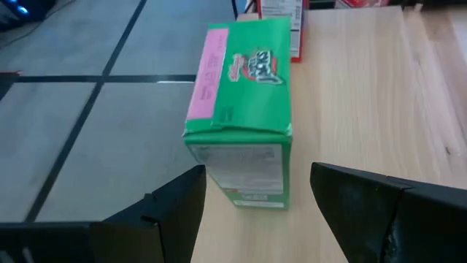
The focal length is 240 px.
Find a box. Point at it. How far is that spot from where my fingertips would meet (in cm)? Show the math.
Where the fingertips would meet: at (257, 175), depth ≈ 11.0 cm
Box: at (237, 134), depth ≈ 8.4 cm
Ahead = object depth - fingertip depth = 8.4 - 11.0 = -2.6 cm
Right of the fingertips ≈ -1.0 cm
Down from the fingertips ≈ -1.9 cm
Total distance = sqrt(ahead^2 + right^2 + down^2) = sqrt((-2.6)^2 + (-1.0)^2 + (-1.9)^2) = 3.4 cm
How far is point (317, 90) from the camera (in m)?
0.233
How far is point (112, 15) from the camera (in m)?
2.271
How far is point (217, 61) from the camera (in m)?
0.101
